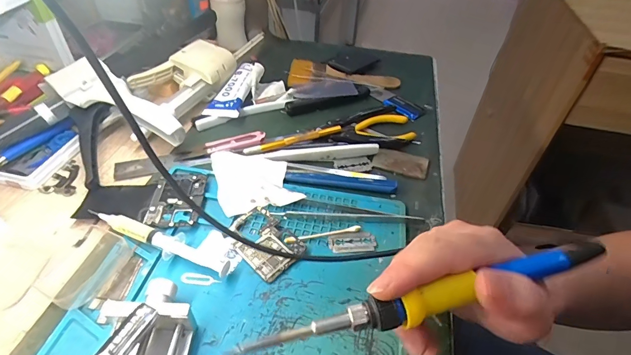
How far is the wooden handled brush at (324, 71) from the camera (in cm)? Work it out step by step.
Opposite edges: (287, 77), (400, 80)
Actual span across the view: about 16.8 cm
Apparent span = sqrt((400 - 287)^2 + (80 - 77)^2) = 113 px
Focal length: about 360 px
Distance = focal length * actual span / apparent span = 360 * 16.8 / 113 = 53.5 cm
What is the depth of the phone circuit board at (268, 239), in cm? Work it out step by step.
Opposite edges: (238, 217), (289, 267)
Actual span across the view: about 6.3 cm
Apparent span = sqrt((289 - 238)^2 + (267 - 217)^2) = 71 px
Distance = focal length * actual span / apparent span = 360 * 6.3 / 71 = 31.9 cm
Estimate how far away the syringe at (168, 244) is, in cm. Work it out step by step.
Opposite edges: (89, 210), (230, 272)
Actual span across the view: about 13.1 cm
Apparent span = sqrt((230 - 89)^2 + (272 - 210)^2) = 154 px
Distance = focal length * actual span / apparent span = 360 * 13.1 / 154 = 30.6 cm
